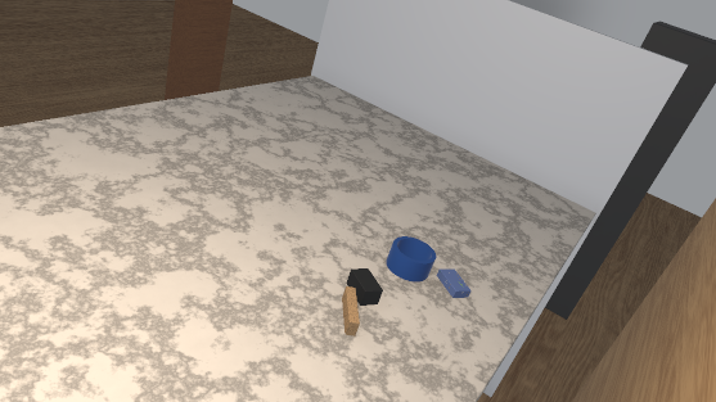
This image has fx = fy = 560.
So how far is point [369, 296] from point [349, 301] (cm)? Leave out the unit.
5.6
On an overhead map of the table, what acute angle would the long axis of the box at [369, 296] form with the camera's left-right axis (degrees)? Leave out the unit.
65
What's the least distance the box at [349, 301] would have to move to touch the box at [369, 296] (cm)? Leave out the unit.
1.1
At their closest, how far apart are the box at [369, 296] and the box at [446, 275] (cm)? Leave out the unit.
18.0
